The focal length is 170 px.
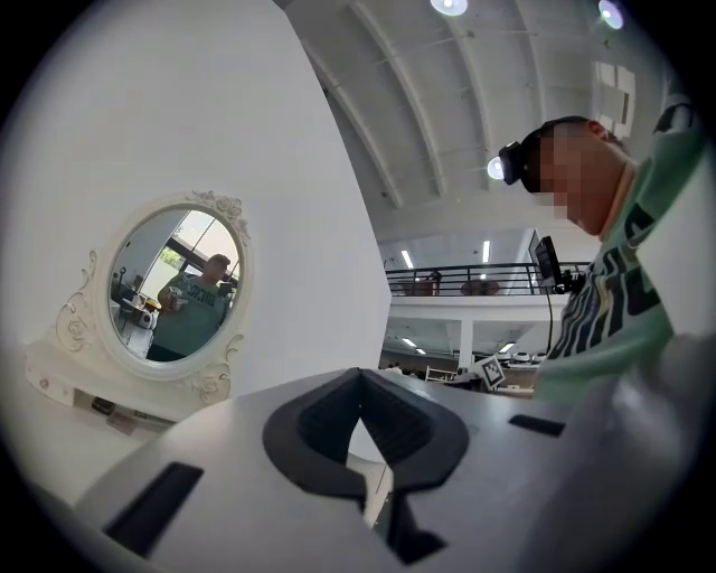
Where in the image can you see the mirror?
(180, 290)

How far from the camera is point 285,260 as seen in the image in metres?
0.79

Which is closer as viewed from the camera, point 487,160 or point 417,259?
point 487,160

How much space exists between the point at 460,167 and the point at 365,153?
2636 millimetres

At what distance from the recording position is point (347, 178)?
1267 mm

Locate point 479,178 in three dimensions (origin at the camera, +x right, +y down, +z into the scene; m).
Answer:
(3.379, -2.978, 3.569)

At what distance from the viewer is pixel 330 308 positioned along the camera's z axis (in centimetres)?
106.0

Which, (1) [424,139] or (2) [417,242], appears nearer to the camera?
(1) [424,139]

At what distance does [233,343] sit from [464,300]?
361.4 centimetres

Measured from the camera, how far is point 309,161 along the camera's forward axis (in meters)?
0.90

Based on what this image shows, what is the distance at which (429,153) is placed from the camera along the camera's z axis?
359.2cm

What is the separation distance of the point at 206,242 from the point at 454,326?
4.12 m

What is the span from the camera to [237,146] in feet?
1.73

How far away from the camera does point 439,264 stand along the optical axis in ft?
19.32

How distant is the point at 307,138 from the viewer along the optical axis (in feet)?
2.85

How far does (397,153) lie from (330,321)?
4.94 m

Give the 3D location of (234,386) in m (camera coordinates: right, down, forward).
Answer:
(-0.489, 0.402, 0.533)

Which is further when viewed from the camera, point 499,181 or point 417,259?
point 417,259
